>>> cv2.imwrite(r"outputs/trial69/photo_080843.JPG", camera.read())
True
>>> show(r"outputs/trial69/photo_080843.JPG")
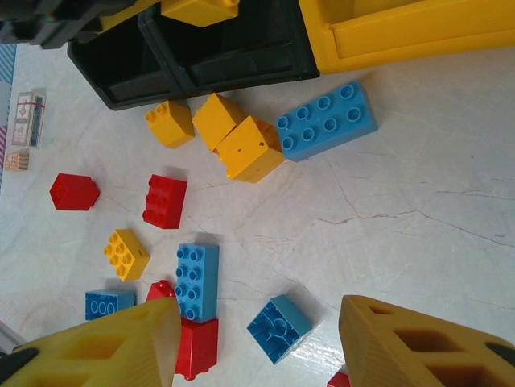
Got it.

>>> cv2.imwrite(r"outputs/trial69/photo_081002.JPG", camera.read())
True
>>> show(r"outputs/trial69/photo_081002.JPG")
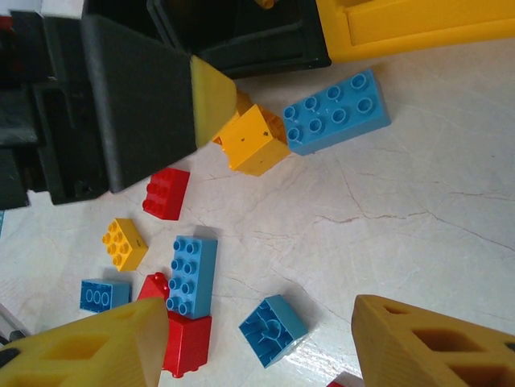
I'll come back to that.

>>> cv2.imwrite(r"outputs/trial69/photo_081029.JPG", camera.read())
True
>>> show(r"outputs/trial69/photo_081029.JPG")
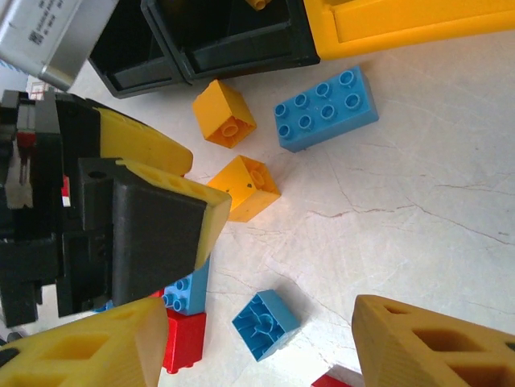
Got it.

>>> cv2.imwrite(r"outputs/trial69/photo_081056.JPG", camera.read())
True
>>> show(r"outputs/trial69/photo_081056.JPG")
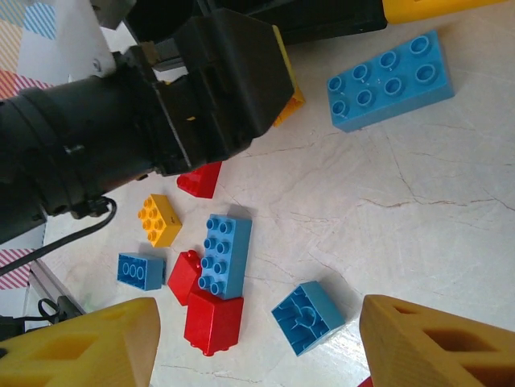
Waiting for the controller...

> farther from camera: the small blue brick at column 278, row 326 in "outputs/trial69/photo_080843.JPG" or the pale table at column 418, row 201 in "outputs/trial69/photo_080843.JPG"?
the small blue brick
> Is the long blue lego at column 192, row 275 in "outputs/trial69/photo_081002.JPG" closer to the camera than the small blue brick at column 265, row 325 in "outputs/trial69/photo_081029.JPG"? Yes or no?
no
